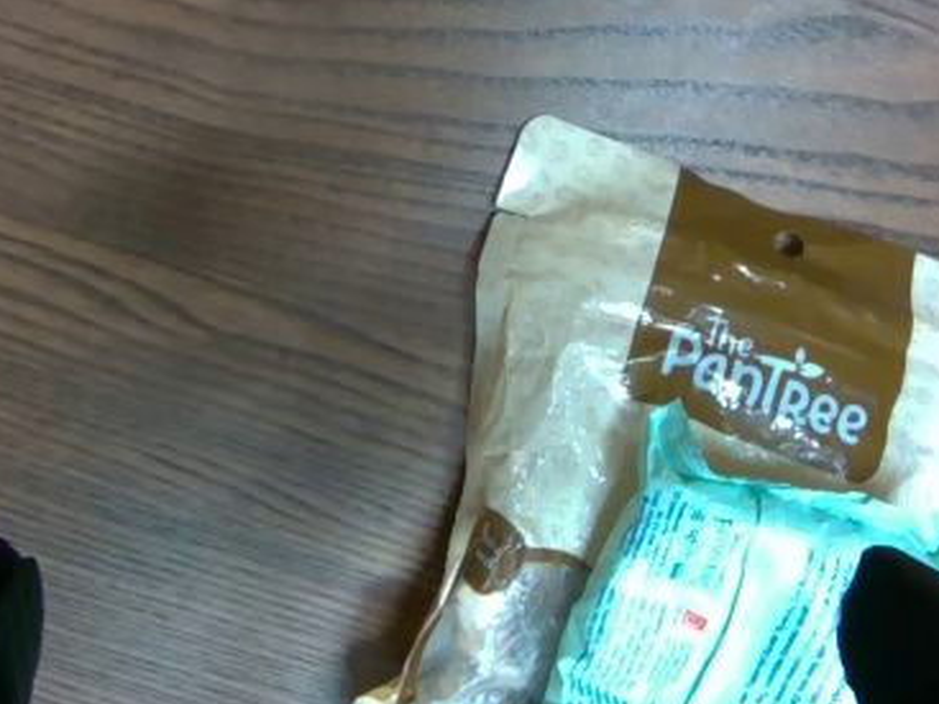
Q: How far forward, along the gripper's axis, is the snack bag at (845, 359) from the tips of the jaws? Reply in plain English.
A: I'd say 110 millimetres.
Q: Does aligning the hand with the snack bag at (845, 359) involve moving right?
A: Yes
